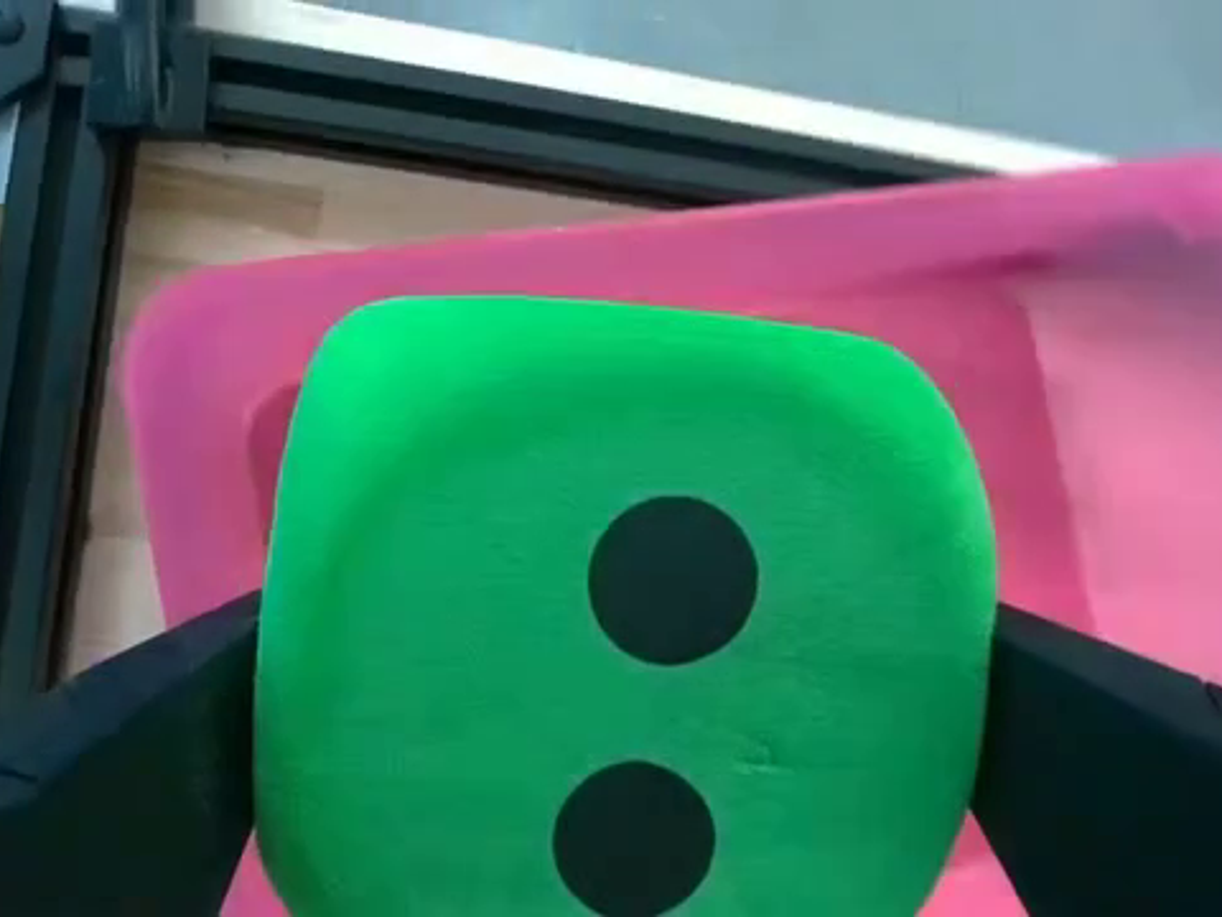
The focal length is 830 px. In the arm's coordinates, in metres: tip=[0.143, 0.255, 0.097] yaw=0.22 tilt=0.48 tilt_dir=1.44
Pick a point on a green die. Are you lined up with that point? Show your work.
Green die: pixel (632, 597)
Where the gripper would land: (609, 610)
Offset right in the picture ≈ -0.006 m (measured in the arm's xy plane; from this camera angle, the point appears right of the landing spot)
Offset up in the picture ≈ 0.003 m
Picture right, in the arm's axes = (cos(yaw), sin(yaw)) = (cos(0.22), sin(0.22)) = (0.976, 0.218)
Picture up, in the arm's axes = (-sin(yaw), cos(yaw)) = (-0.218, 0.976)
Move = offset right × picture right + offset up × picture up = -0.006 × (0.976, 0.218) + 0.003 × (-0.218, 0.976) = (-0.007, 0.002) m
New position = tip + move = (0.143, 0.255) + (-0.007, 0.002) = (0.136, 0.257) m
Length of the move = √((-0.007)² + 0.002²) = 0.007 m
Lined up (within 0.02 m)? 0.007 < 0.02, so yes
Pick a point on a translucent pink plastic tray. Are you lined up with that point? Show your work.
Translucent pink plastic tray: pixel (1083, 291)
Where the gripper would land: (609, 610)
Offset right in the picture ≈ 0.166 m
Offset up in the picture ≈ 0.082 m
Picture right, in the arm's axes = (cos(yaw), sin(yaw)) = (cos(0.22), sin(0.22)) = (0.976, 0.218)
Picture up, in the arm's axes = (-sin(yaw), cos(yaw)) = (-0.218, 0.976)
Move = offset right × picture right + offset up × picture up = 0.166 × (0.976, 0.218) + 0.082 × (-0.218, 0.976) = (0.144, 0.116) m
New position = tip + move = (0.143, 0.255) + (0.144, 0.116) = (0.287, 0.371) m
Length of the move = √(0.144² + 0.116²) = 0.185 m
Lined up (within 0.02 m)? 0.185 ≥ 0.02, so no
